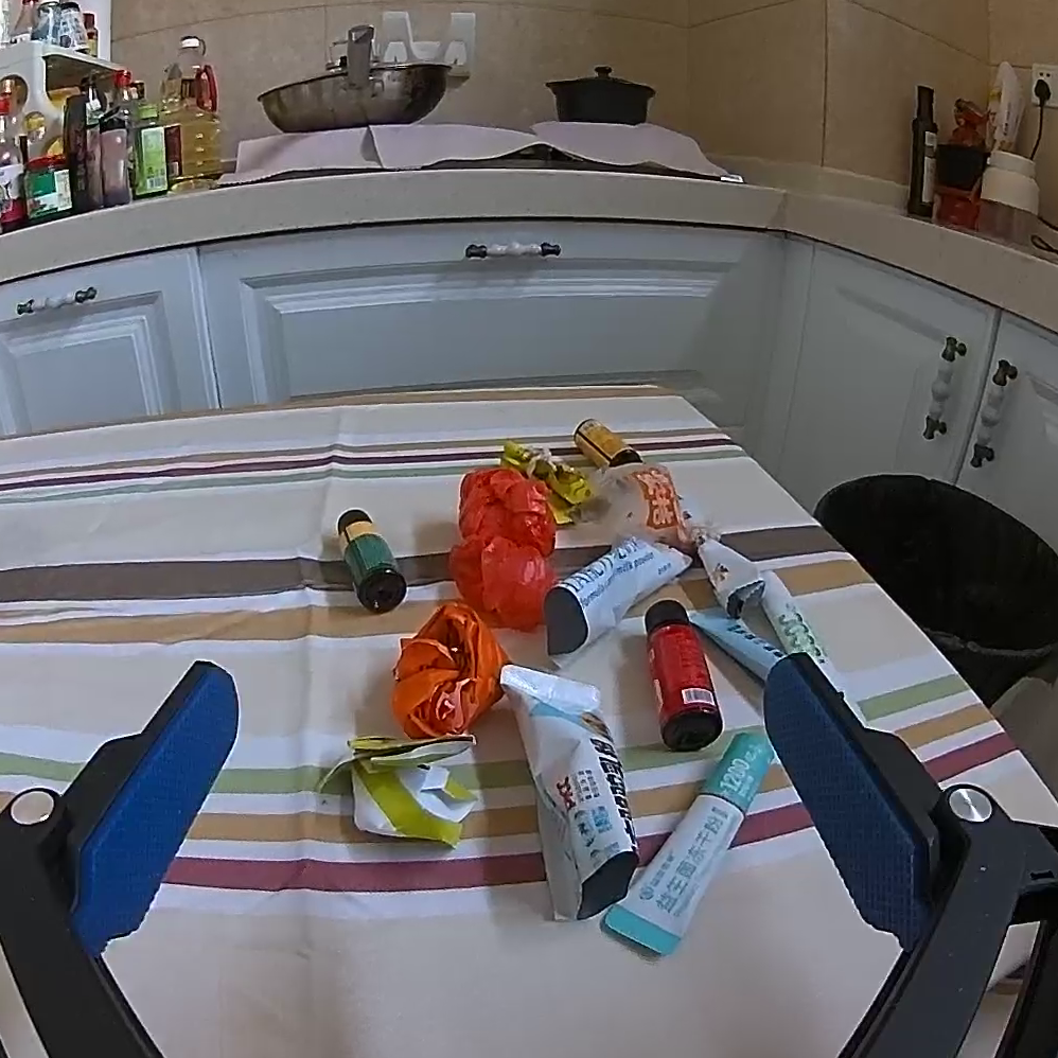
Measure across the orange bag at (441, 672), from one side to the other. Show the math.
Actual span: about 3.8 cm
Edges: (407, 638), (480, 712)
Span in pixels = sqrt((480 - 407)^2 + (712 - 638)^2) = 104 px
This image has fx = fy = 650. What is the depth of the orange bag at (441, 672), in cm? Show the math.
Distance from the camera = focal length * actual span / span in pixels = 650 * 3.8 / 104 = 23.8 cm
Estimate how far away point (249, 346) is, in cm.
77.3
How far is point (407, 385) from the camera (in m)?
0.84
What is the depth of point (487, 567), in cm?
28.9
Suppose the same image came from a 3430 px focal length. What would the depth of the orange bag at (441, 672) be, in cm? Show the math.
Distance from the camera = focal length * actual span / span in pixels = 3430 * 3.8 / 104 = 125.3 cm
